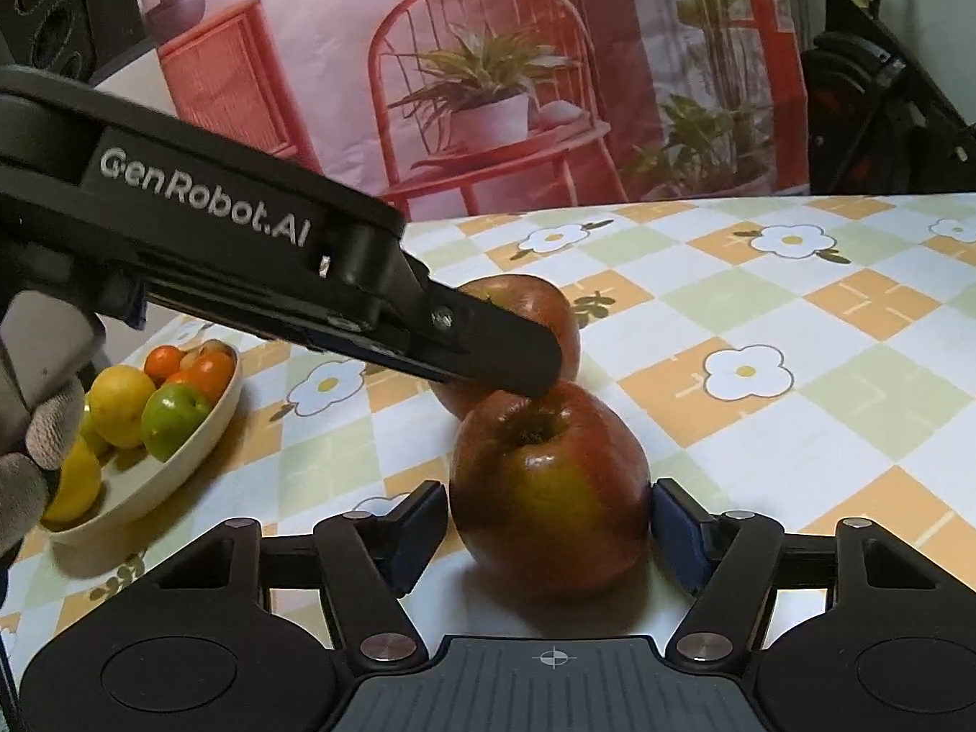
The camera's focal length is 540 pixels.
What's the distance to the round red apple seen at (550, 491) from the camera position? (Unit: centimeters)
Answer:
About 11.3 cm
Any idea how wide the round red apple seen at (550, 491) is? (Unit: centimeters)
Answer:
About 4.8 cm
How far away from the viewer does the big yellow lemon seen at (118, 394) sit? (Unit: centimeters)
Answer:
About 26.2 cm
